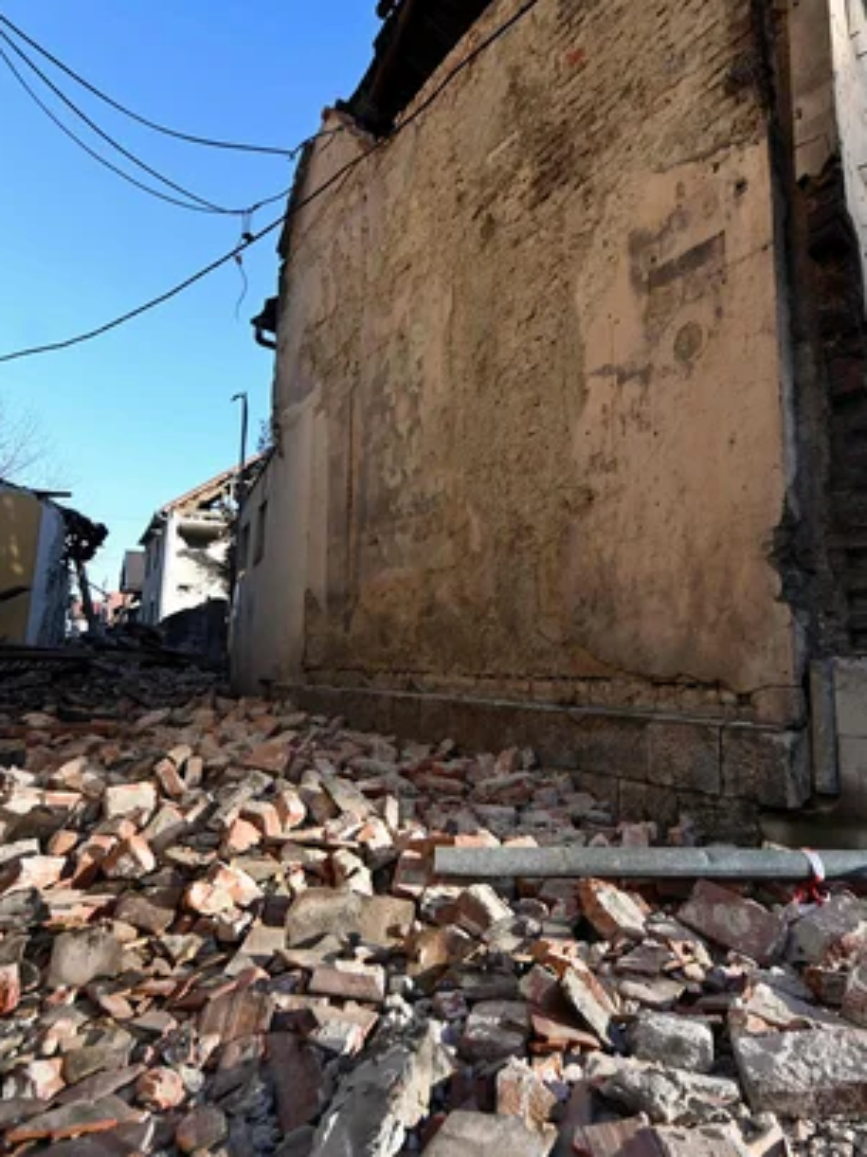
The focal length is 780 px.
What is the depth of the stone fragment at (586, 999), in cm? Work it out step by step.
Edge pixels: (562, 967), (612, 1043)
True size: about 23.4 cm
Size in pixels = sqrt((612 - 562)^2 + (1043 - 967)^2) = 91 px
Distance = focal length * true size / size in pixels = 780 * 23.4 / 91 = 200.6 cm
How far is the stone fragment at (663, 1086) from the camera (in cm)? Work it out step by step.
Edge pixels: (587, 1076), (739, 1107)
True size: about 33.9 cm
Size in pixels = sqrt((739 - 587)^2 + (1107 - 1076)^2) = 155 px
Distance = focal length * true size / size in pixels = 780 * 33.9 / 155 = 170.6 cm
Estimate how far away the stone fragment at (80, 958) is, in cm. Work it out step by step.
Edge pixels: (48, 958), (124, 958)
True size: about 21.7 cm
Size in pixels = 124 - 48 = 76 px
Distance = focal length * true size / size in pixels = 780 * 21.7 / 76 = 222.7 cm
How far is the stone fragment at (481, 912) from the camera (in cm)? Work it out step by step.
Edge pixels: (456, 909), (511, 909)
True size: about 17.4 cm
Size in pixels = 511 - 456 = 55 px
Distance = focal length * true size / size in pixels = 780 * 17.4 / 55 = 246.8 cm
